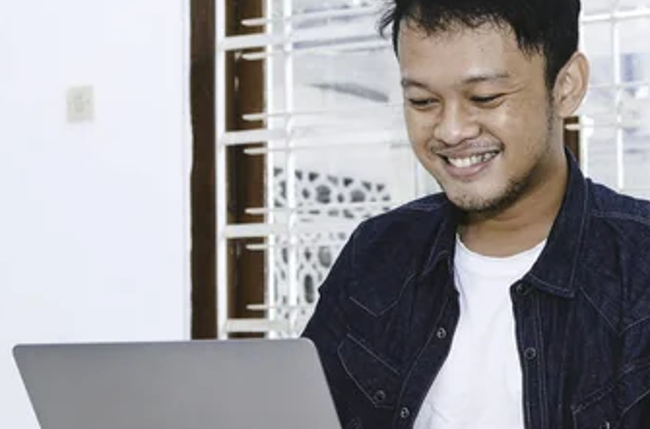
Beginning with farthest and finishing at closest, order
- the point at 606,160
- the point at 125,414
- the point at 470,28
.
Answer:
the point at 606,160, the point at 470,28, the point at 125,414

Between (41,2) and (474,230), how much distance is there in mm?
1783

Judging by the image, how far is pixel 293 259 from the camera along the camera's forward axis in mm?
3155

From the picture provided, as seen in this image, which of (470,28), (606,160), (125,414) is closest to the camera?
(125,414)

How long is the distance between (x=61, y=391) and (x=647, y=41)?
186cm

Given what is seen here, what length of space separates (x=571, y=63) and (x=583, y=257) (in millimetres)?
240

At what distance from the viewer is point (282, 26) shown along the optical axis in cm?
328

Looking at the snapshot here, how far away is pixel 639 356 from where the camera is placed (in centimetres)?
163

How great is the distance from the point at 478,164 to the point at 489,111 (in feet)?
0.21

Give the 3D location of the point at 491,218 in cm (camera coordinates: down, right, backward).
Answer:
(0, 21, -182)

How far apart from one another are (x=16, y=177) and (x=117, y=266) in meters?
0.33

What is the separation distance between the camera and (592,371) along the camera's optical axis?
65.6 inches

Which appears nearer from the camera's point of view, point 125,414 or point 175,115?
point 125,414

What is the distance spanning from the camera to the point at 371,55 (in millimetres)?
3147

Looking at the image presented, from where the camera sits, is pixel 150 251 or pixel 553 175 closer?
pixel 553 175

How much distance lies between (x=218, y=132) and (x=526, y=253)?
151 centimetres

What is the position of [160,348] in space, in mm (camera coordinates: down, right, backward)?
(103, -127, -1155)

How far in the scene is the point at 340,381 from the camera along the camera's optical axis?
185cm

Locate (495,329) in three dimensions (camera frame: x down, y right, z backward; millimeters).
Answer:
(136, 203, -1762)

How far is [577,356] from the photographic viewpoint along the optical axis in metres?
1.68

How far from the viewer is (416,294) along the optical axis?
1839 mm

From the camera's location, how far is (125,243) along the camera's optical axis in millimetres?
3224

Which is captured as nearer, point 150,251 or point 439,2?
point 439,2
